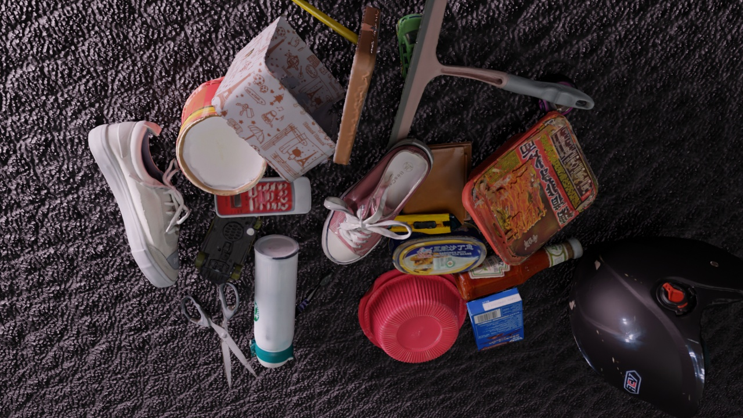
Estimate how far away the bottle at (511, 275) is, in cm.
86.0
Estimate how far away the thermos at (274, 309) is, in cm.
84.5
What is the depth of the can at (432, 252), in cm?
83.3
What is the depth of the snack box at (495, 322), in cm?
89.9
